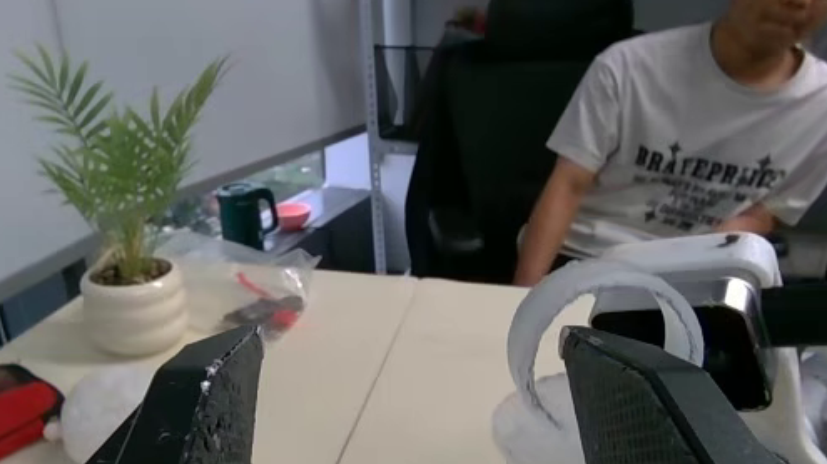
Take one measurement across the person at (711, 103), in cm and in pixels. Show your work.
True size ≈ 41.7 cm
Edge pixels: (645, 34), (810, 206)
Size in pixels = √((810 − 645)² + (206 − 34)²) = 238 px
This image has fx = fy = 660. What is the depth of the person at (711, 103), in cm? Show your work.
Distance from the camera = focal length × true size / size in pixels = 660 × 41.7 / 238 = 115.6 cm
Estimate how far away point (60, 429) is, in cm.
45.9
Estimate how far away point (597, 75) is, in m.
1.117
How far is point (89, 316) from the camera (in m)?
0.601
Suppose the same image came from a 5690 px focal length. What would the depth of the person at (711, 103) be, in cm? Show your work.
Distance from the camera = focal length × true size / size in pixels = 5690 × 41.7 / 238 = 996.9 cm
